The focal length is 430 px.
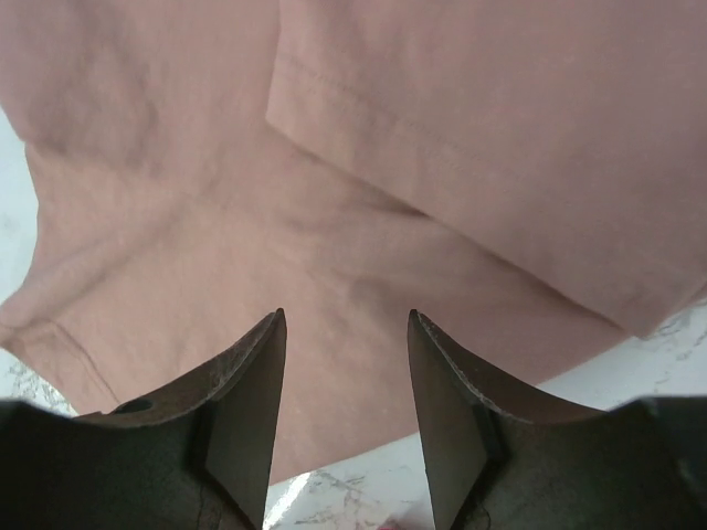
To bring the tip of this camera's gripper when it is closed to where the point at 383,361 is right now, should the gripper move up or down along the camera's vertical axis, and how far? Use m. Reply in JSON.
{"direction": "down", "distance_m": 0.021}

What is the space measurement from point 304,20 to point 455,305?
0.123 m

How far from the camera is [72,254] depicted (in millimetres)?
221

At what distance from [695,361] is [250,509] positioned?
0.158 meters

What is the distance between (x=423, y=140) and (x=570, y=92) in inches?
1.99

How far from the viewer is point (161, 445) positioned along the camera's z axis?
5.4 centimetres

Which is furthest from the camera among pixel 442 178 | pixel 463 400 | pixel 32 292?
pixel 32 292

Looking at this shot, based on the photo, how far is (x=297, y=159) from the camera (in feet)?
0.574

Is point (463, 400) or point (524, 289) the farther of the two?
point (524, 289)

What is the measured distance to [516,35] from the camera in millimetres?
143

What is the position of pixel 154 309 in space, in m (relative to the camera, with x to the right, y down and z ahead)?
(-0.099, 0.022, 0.215)

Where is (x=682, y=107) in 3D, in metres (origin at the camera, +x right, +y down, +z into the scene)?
(0.105, -0.050, 0.135)

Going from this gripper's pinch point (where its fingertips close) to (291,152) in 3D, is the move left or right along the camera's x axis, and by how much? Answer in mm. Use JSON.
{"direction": "left", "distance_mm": 23}

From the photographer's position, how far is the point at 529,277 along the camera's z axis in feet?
0.528

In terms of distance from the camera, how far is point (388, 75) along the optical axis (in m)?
0.157

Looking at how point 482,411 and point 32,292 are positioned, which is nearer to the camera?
point 482,411

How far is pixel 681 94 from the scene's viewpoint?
0.134 meters

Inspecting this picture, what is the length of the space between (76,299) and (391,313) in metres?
0.170

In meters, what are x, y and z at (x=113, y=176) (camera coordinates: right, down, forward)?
(-0.112, -0.042, 0.202)

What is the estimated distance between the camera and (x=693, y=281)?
14.6 centimetres

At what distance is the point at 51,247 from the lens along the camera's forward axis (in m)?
0.225

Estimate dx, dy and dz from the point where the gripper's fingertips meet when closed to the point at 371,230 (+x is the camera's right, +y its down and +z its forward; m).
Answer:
(0.010, -0.035, 0.025)

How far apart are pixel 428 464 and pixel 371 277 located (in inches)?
3.16

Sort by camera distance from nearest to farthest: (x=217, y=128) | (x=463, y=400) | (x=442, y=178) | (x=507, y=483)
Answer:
(x=507, y=483) < (x=463, y=400) < (x=442, y=178) < (x=217, y=128)

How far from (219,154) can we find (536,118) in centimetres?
12.6

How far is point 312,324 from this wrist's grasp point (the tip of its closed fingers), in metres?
0.046
